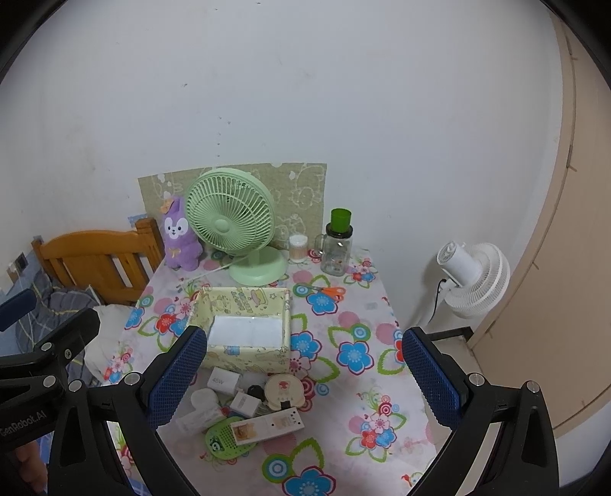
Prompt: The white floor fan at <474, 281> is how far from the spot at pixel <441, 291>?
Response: 5.2 inches.

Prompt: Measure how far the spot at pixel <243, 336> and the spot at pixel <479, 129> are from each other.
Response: 36.9 inches.

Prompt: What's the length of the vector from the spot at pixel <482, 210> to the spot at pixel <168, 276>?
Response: 45.6 inches.

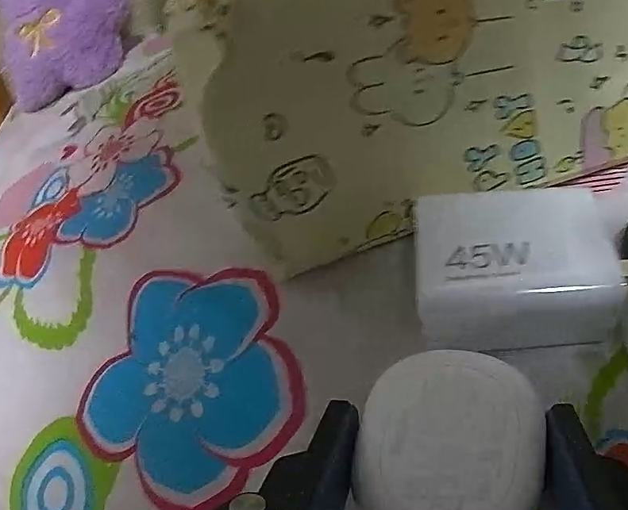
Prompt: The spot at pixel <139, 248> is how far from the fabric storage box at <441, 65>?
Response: 5.8 inches.

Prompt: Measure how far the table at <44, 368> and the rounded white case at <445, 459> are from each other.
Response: 6.3 inches.

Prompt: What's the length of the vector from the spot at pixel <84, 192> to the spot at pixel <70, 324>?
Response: 3.8 inches.

